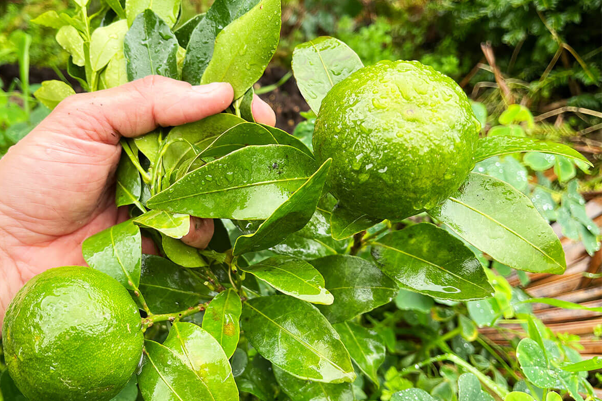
How wide does the green citrus fruit at (395, 138) measure? [inches]
=> 2.4 inches
distance the green citrus fruit at (395, 138) and the green leaf at (239, 184)
[inches]
=> 2.7 inches
check: width of the green leaf at (239, 184) < 2 inches? (Y/N)
=> Y
Please tell me the depth of the green leaf at (239, 184) as seen from the camera. [inches]
=> 9.9 inches
